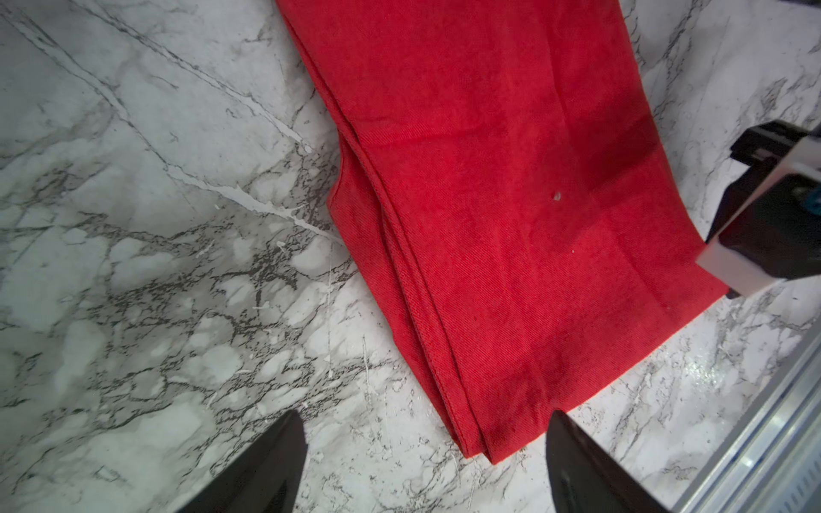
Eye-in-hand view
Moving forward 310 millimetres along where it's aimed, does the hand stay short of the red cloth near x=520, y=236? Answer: no
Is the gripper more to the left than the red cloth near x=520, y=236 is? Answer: yes
